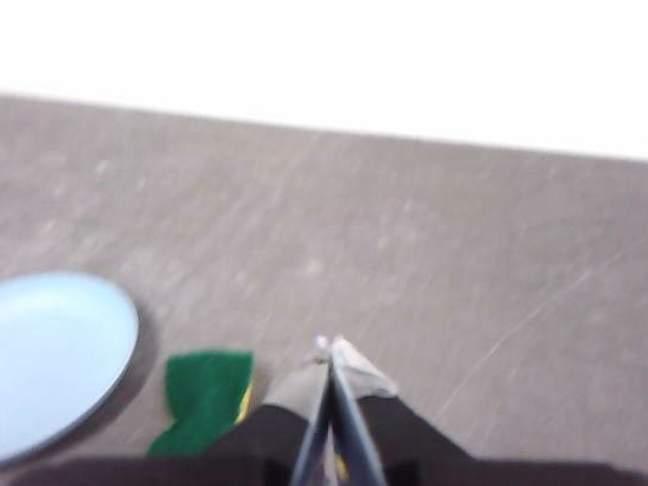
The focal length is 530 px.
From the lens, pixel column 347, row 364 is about 4.5 inches away.
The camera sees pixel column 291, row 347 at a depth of 18.2 inches.
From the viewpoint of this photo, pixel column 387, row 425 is 3.5 inches away.
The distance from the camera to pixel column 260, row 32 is 30.2 inches.
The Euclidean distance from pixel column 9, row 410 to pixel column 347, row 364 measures 15.5 inches.
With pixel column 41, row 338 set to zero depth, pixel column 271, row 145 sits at 12.4 inches.
